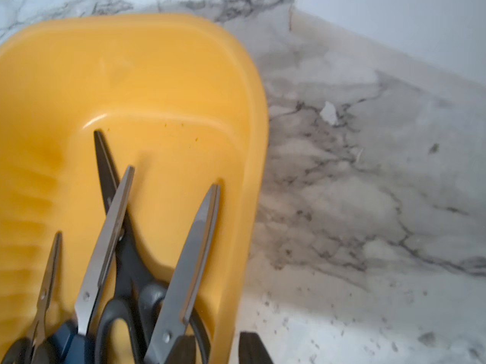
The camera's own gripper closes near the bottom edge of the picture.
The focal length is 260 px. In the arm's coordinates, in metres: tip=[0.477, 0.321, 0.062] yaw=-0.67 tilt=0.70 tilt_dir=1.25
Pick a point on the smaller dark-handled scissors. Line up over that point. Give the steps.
Smaller dark-handled scissors: at (31, 355)
Going straight down, the gripper lands at: (211, 351)
Error right in the image ~ -0.121 m
Error up in the image ~ -0.023 m
Image right, in the arm's axes = (cos(yaw), sin(yaw)) = (cos(-0.67), sin(-0.67)) = (0.784, -0.621)
Image up, in the arm's axes = (-sin(yaw), cos(yaw)) = (0.621, 0.784)
Move = error right * image right + error up * image up = -0.121 * (0.784, -0.621) + (-0.023) * (0.621, 0.784) = (-0.109, 0.057) m
Goal = tip + move = (0.477, 0.321) + (-0.109, 0.057) = (0.368, 0.378) m
Distance to move = sqrt((-0.109)**2 + 0.057**2) = 0.123 m
Lined up already (within 0.02 m)? 0.123 >= 0.02, so no
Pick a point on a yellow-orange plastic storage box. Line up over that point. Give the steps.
Yellow-orange plastic storage box: at (155, 78)
Going straight down, the gripper lands at: (211, 351)
Error right in the image ~ -0.039 m
Error up in the image ~ 0.126 m
Image right, in the arm's axes = (cos(yaw), sin(yaw)) = (cos(-0.67), sin(-0.67)) = (0.784, -0.621)
Image up, in the arm's axes = (-sin(yaw), cos(yaw)) = (0.621, 0.784)
Move = error right * image right + error up * image up = -0.039 * (0.784, -0.621) + 0.126 * (0.621, 0.784) = (0.048, 0.123) m
Goal = tip + move = (0.477, 0.321) + (0.048, 0.123) = (0.525, 0.444) m
Distance to move = sqrt(0.048**2 + 0.123**2) = 0.132 m
Lined up already (within 0.02 m)? 0.132 >= 0.02, so no
